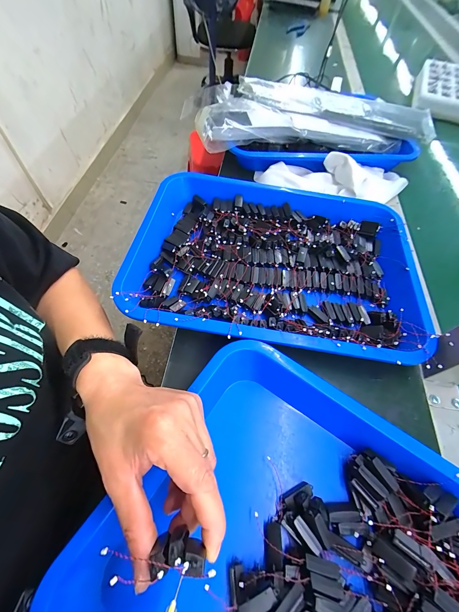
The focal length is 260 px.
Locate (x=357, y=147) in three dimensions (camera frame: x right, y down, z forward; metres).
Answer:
(0.246, -0.305, 0.506)

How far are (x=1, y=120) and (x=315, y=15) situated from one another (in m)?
1.323

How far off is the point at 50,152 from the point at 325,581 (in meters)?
1.563

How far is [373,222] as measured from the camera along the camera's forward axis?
0.401 meters

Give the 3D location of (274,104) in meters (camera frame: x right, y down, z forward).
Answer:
(0.083, -0.373, 0.486)

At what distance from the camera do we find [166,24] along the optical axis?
6.560 ft

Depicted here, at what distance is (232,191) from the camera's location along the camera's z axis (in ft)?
1.365

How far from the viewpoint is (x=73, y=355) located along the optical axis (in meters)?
0.237

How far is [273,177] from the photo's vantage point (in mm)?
479

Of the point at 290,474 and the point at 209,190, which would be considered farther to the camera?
the point at 209,190

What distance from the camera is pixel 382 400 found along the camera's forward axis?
30.0cm

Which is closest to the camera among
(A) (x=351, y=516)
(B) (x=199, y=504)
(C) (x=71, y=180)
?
(B) (x=199, y=504)

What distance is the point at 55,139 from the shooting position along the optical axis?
1.176 m

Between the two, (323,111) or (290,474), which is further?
(323,111)

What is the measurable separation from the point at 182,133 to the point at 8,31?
2.685 feet

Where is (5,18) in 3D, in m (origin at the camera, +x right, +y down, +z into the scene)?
(-0.772, -0.993, 0.909)

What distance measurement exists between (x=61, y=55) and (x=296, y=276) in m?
1.571

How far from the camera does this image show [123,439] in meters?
0.180

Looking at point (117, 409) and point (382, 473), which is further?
point (382, 473)

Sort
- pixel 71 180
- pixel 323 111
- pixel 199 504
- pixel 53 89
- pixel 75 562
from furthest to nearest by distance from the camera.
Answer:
1. pixel 71 180
2. pixel 53 89
3. pixel 323 111
4. pixel 75 562
5. pixel 199 504

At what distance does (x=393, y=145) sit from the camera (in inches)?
20.35

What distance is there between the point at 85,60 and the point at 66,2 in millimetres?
189

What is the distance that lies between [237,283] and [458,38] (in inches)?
78.52
